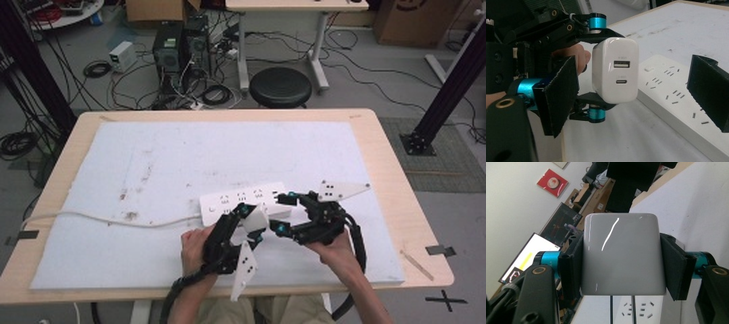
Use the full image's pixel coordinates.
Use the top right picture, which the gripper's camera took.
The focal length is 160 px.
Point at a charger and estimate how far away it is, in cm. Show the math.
Location: (615, 70)
Endpoints: (615, 37), (615, 103)
Size in the image = 103 - 37 = 66 px
True size ≈ 4.6 cm
Distance from the camera = focal length * true size / size in the image = 160 * 4.6 / 66 = 11.2 cm
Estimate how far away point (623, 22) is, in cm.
59.8
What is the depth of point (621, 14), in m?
1.920
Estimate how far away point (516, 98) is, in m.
0.068
